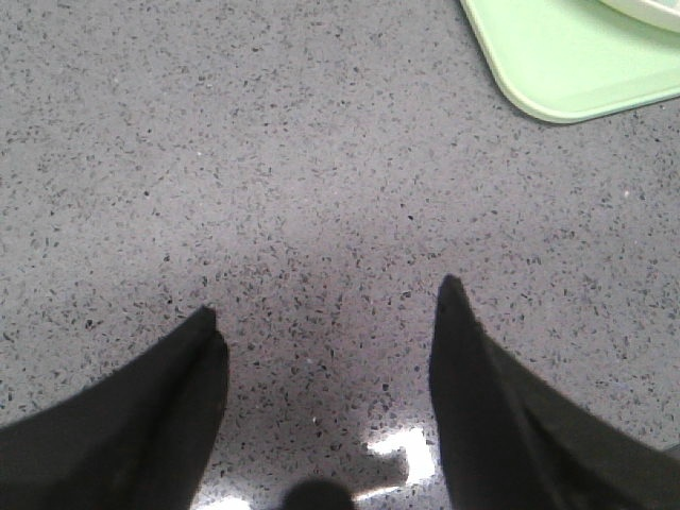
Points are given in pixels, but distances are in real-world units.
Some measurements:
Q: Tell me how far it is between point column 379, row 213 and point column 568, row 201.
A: 9.4 centimetres
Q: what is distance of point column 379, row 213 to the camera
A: 24.7 centimetres
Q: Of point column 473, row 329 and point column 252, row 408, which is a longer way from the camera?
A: point column 252, row 408
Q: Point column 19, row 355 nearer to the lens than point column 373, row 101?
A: yep
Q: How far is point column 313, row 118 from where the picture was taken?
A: 26.0 centimetres
